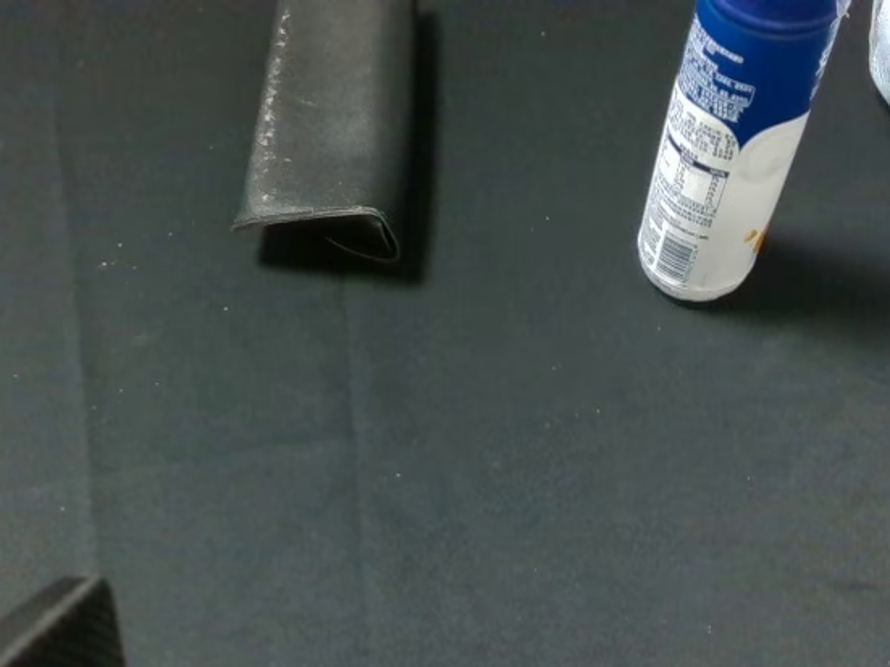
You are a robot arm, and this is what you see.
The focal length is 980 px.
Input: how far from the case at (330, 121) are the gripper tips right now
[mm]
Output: 351 millimeters
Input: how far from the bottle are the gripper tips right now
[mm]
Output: 269 millimeters
